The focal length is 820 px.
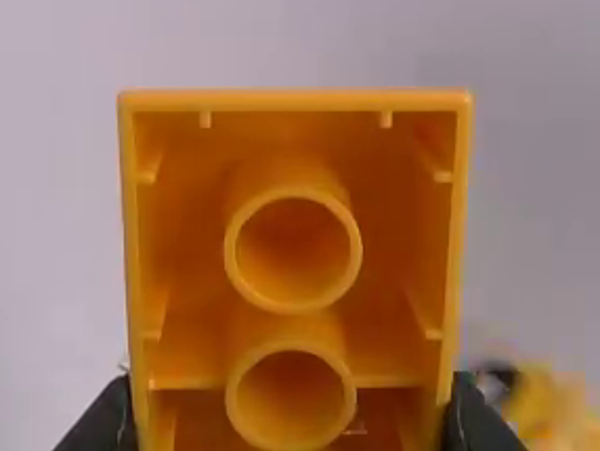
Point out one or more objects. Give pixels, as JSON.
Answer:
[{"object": "brick", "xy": [292, 357]}]

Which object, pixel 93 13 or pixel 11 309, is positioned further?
pixel 93 13

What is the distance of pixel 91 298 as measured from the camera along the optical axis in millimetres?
225

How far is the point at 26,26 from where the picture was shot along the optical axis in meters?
0.24

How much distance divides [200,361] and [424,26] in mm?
265

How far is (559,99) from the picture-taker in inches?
13.85

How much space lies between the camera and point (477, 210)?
30.8 cm

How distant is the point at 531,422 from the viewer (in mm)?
243

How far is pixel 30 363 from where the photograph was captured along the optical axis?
21.3 cm

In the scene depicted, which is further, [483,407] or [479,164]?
[479,164]

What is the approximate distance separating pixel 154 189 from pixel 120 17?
0.620ft

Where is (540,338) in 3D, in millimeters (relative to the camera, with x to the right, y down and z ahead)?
(86, 40, 304)

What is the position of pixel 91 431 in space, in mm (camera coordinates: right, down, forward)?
(-20, 19, 79)

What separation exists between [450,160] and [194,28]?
205mm

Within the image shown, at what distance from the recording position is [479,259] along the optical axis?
11.88 inches

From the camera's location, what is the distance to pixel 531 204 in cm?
32.3

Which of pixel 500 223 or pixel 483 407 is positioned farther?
pixel 500 223

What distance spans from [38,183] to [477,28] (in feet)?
0.65
